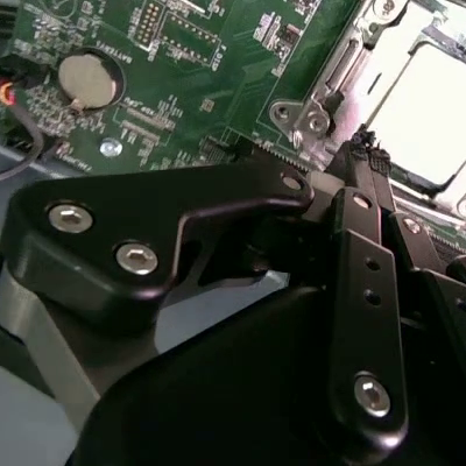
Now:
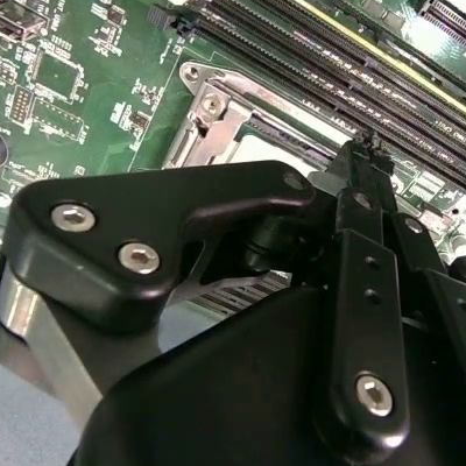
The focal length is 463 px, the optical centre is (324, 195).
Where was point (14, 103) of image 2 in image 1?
[141, 20]
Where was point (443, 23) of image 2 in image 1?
out of view
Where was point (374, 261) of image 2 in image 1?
on the gripper
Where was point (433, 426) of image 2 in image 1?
on the gripper
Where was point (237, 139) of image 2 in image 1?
[411, 51]
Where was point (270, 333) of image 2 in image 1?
on the gripper
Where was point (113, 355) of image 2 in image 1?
on the gripper
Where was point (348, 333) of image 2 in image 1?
on the gripper
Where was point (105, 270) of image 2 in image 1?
on the gripper
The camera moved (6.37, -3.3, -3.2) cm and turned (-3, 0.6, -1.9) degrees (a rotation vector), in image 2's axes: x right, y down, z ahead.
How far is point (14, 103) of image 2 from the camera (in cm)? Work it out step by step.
In image 1: (141, 20)
Lens distortion: too large to triangulate
Depth ~ 18.6 cm
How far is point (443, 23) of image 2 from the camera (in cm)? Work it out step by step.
In image 1: out of view, so can't triangulate
Depth ~ 15.5 cm
